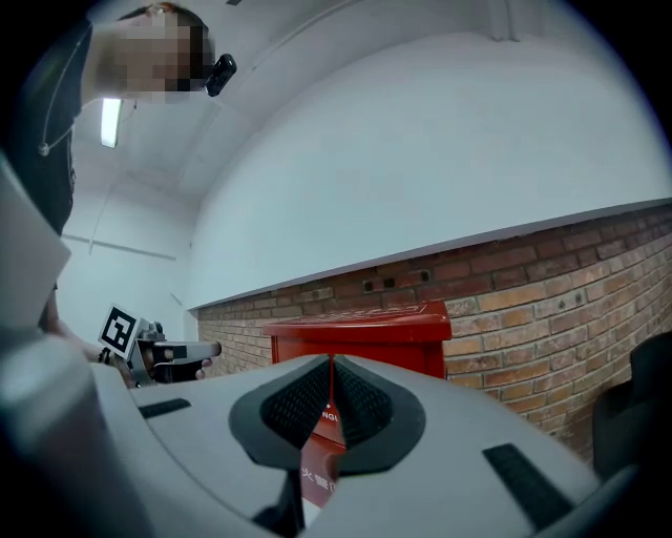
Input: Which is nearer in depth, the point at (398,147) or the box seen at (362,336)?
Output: the box seen at (362,336)
